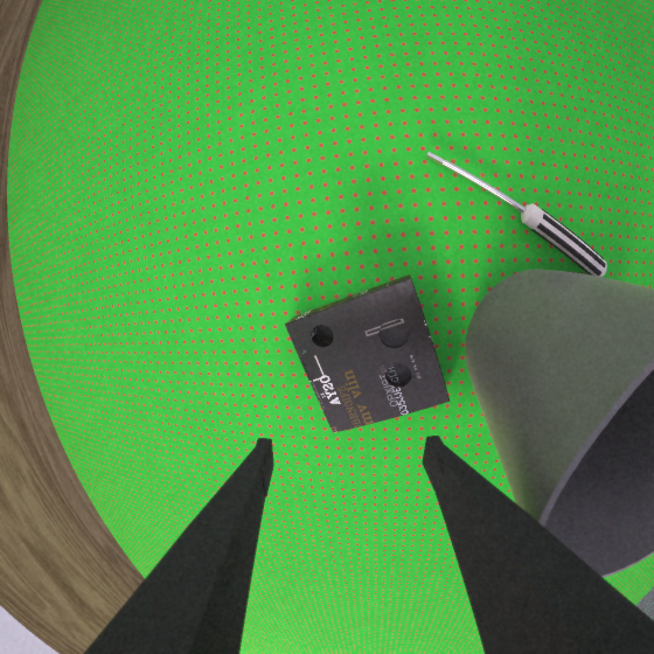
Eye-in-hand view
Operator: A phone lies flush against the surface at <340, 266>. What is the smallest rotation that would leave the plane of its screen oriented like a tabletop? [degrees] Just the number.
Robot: 0
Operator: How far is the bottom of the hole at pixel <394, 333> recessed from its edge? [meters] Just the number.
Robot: 0.003
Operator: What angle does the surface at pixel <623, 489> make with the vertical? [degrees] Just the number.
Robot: 1
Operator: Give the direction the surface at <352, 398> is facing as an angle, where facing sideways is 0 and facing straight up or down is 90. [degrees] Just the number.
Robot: 90
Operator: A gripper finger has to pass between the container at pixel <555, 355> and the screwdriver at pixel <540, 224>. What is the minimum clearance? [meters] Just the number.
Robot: 0.010
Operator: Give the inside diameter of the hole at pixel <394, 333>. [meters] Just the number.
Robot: 0.017
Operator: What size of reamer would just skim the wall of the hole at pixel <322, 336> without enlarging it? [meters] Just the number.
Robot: 0.013
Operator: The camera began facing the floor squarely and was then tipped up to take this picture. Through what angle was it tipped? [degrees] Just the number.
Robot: 19
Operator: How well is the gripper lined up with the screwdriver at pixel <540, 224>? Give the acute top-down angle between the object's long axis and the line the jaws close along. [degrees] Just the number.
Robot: 25
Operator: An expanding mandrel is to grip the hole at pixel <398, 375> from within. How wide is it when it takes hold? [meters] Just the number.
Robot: 0.015
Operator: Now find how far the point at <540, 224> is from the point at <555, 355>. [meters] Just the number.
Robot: 0.106
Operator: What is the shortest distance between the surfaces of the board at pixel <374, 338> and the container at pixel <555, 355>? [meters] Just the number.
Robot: 0.016
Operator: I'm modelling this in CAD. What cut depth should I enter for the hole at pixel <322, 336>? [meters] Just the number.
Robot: 0.012
